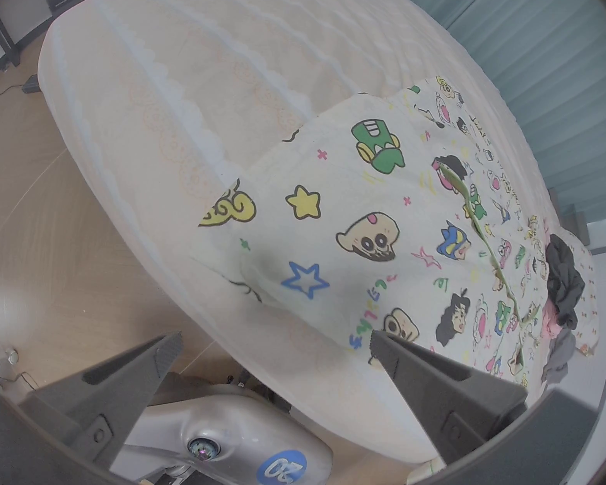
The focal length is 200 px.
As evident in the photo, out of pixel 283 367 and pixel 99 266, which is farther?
pixel 99 266

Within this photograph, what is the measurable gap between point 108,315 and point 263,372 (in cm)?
54.8

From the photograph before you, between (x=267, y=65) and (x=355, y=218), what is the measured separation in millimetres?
150

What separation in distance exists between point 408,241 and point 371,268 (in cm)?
4.1

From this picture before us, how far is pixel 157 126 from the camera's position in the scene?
0.329 feet

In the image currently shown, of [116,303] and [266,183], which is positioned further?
[116,303]

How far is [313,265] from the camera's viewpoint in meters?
0.12

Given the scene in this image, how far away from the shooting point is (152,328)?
408mm

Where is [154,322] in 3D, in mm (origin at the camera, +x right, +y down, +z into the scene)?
(-378, 213, 412)

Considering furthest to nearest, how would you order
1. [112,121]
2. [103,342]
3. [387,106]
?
[103,342], [387,106], [112,121]

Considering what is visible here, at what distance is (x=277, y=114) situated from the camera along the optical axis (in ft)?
0.42

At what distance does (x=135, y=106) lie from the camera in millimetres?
95

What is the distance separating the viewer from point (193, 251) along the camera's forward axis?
0.11 meters

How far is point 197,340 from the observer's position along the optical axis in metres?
0.44

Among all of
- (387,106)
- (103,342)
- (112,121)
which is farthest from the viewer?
(103,342)

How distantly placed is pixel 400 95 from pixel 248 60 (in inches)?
6.47

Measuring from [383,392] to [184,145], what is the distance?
0.23 metres

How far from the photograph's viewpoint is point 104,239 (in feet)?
1.29

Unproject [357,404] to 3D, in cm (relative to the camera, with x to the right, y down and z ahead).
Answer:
(4.5, 12.3, 12.8)

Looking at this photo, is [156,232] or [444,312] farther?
[444,312]

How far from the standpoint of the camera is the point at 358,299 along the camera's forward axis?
0.13m

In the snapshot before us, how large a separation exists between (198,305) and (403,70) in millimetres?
370

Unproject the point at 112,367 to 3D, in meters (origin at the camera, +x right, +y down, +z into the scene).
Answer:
(-0.063, 0.044, 0.043)
